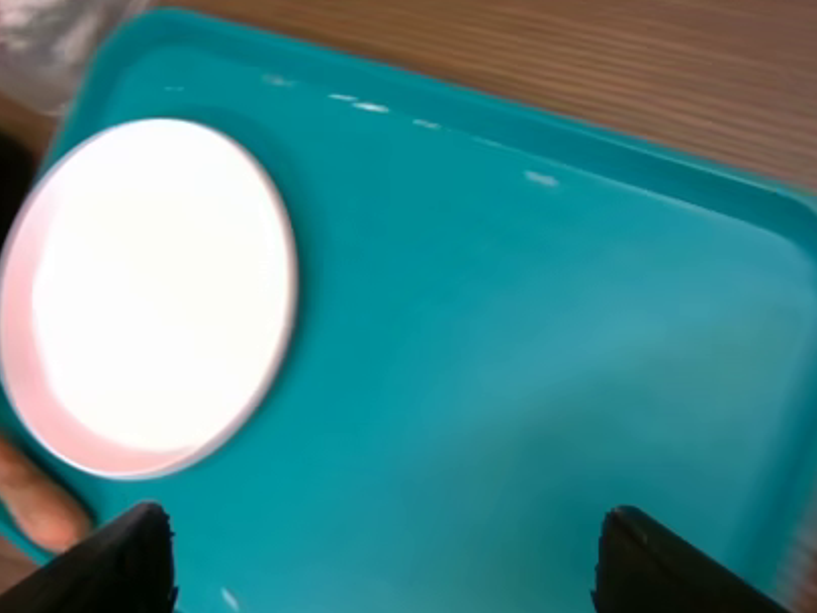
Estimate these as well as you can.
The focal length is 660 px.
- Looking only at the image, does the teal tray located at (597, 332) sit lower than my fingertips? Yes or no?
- no
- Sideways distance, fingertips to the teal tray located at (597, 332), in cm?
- right: 9 centimeters
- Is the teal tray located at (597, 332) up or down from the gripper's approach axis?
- down
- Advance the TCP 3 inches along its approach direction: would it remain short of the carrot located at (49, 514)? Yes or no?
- yes
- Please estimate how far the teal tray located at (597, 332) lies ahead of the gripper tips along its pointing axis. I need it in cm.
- around 18 centimeters
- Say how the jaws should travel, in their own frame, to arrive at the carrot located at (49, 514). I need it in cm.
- left: 17 centimeters, then down: 17 centimeters, then forward: 18 centimeters
